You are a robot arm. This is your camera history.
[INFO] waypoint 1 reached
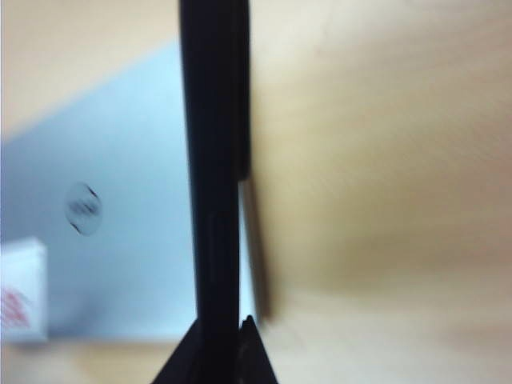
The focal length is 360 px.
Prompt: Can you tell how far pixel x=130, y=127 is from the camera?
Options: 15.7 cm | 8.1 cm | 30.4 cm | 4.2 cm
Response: 30.4 cm

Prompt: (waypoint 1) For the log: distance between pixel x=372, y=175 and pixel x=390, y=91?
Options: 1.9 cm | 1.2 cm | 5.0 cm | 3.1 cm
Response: 5.0 cm

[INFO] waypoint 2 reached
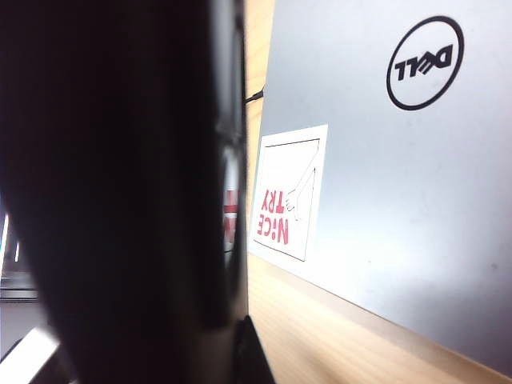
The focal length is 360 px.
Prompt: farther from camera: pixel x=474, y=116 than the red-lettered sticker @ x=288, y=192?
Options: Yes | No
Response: No

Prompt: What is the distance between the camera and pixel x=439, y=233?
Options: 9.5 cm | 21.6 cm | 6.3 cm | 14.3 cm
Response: 14.3 cm

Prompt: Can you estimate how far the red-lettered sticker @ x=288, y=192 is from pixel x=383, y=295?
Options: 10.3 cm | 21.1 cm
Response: 10.3 cm

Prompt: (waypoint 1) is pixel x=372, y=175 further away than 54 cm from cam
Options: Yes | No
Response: No

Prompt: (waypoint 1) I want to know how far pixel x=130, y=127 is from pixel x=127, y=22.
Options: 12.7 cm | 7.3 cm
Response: 12.7 cm

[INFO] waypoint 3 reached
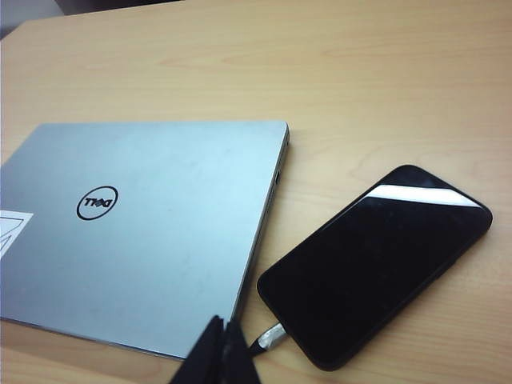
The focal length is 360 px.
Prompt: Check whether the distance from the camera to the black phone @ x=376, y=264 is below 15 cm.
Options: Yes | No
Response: No

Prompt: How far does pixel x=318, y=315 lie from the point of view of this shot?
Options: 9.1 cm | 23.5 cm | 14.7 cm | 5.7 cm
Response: 23.5 cm

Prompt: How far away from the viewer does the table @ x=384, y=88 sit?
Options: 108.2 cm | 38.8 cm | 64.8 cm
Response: 38.8 cm

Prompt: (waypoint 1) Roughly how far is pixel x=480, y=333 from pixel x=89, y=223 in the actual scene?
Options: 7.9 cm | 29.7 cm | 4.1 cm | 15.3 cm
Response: 29.7 cm

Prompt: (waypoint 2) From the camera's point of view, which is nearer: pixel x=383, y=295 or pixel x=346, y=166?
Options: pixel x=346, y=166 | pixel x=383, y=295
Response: pixel x=383, y=295

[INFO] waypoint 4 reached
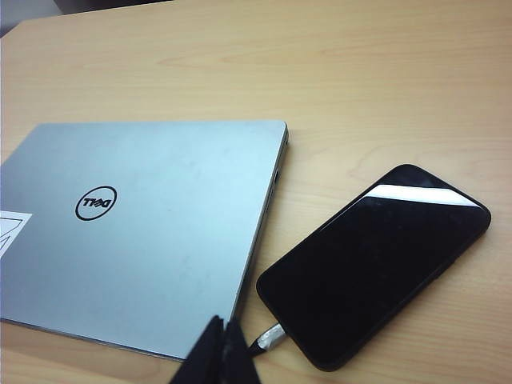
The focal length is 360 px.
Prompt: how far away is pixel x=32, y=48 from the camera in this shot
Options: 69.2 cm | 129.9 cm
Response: 69.2 cm

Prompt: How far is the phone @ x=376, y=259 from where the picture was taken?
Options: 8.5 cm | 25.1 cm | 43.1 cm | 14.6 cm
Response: 25.1 cm

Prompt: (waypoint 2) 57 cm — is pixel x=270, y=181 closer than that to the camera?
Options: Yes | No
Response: Yes

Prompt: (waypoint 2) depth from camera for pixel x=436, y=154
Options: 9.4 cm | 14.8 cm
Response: 14.8 cm

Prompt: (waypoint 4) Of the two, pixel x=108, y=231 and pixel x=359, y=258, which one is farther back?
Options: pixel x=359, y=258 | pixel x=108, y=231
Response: pixel x=108, y=231

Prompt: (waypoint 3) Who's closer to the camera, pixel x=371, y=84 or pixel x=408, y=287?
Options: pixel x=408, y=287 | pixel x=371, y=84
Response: pixel x=408, y=287

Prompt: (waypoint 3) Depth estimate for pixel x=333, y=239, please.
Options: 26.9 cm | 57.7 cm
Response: 26.9 cm

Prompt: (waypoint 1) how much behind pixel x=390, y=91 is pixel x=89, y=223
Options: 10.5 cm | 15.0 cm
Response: 10.5 cm

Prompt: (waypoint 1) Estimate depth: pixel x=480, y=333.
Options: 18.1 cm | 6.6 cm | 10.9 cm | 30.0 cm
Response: 18.1 cm

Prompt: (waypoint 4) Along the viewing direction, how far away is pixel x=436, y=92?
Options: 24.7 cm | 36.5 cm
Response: 36.5 cm

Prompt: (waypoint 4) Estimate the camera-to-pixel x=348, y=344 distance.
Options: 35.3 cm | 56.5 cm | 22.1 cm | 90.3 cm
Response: 22.1 cm

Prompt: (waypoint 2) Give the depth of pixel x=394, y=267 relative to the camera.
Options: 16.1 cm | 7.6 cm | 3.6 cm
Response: 16.1 cm

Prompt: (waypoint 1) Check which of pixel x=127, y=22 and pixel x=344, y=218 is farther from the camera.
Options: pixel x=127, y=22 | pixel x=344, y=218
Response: pixel x=127, y=22

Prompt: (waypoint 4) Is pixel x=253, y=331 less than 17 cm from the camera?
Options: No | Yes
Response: No

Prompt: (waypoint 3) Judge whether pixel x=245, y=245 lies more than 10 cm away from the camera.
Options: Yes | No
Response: Yes

